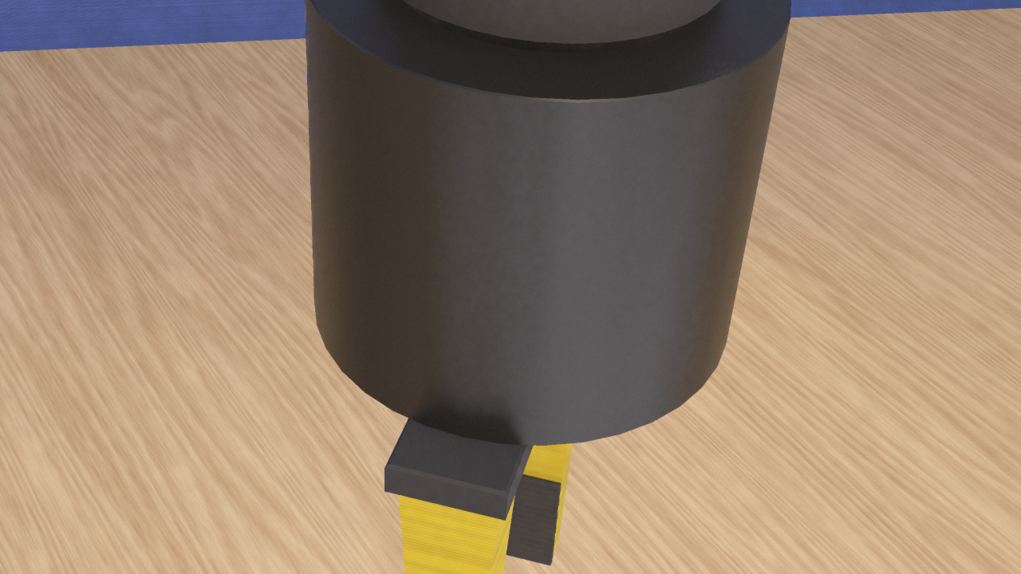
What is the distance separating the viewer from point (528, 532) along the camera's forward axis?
1.049 feet

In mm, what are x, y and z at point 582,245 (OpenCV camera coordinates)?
(10, -6, 196)

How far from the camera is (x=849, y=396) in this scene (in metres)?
1.857

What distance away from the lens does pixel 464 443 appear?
21.8 centimetres

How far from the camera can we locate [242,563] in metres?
1.584

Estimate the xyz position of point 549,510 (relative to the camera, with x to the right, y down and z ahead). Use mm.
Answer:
(9, 48, 314)

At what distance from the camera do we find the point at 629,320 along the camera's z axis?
0.679 feet

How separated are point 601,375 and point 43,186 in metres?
2.058

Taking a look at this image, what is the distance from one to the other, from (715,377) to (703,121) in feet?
5.594

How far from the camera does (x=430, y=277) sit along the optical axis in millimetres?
203

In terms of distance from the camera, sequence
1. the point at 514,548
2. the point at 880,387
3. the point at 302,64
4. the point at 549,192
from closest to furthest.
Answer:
the point at 549,192
the point at 514,548
the point at 880,387
the point at 302,64

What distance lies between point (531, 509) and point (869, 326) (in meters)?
1.729

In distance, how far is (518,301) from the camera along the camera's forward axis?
20.1 centimetres

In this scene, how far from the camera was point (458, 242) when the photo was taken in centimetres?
19.7

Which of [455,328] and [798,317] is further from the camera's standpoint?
[798,317]

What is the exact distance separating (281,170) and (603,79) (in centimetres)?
205.9

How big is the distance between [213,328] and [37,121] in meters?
0.610

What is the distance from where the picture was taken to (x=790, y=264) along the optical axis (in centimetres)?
208.1

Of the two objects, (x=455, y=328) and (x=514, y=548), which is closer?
(x=455, y=328)

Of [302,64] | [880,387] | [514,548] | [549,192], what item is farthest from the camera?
[302,64]

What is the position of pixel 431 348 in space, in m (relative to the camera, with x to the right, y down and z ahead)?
(-0.011, 0.009, 0.210)

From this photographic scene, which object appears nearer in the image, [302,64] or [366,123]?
[366,123]

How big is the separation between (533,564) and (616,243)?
1441 millimetres
